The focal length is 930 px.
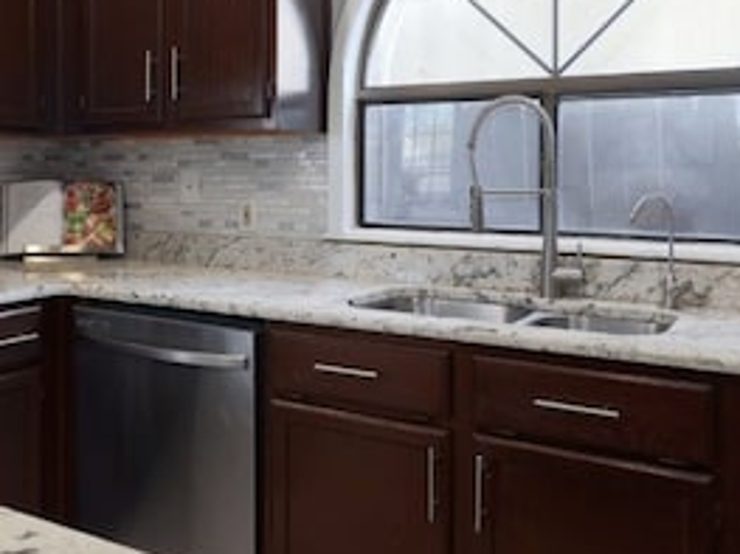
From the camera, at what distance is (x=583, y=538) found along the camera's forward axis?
7.01 feet

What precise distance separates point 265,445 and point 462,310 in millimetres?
714

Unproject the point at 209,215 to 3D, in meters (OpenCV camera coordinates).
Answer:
(-0.58, -0.22, 3.30)

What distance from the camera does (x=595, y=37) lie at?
9.06 ft

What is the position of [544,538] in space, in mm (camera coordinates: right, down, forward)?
(361, 557, 2178)

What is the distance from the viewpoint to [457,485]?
7.43 feet

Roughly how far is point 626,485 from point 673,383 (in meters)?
0.24

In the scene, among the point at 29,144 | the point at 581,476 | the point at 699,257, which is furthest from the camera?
the point at 29,144

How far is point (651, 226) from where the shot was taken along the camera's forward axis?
2742 mm

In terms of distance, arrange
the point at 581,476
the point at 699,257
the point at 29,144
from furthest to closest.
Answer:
the point at 29,144, the point at 699,257, the point at 581,476

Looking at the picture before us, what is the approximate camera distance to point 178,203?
3366 mm

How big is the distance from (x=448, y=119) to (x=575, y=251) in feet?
1.96

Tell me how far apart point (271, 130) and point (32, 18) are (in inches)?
38.6

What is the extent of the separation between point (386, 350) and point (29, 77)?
1638 mm

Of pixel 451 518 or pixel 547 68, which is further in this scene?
pixel 547 68

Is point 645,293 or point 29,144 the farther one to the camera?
point 29,144

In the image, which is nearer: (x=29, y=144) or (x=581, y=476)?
(x=581, y=476)

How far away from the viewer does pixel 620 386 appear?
2062mm

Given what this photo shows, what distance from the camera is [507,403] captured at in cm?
218

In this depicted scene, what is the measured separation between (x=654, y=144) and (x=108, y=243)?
1.90 meters

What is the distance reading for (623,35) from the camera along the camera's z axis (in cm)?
273

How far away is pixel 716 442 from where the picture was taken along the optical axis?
6.57ft

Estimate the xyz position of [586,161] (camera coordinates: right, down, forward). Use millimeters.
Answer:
(613, -344, 2817)
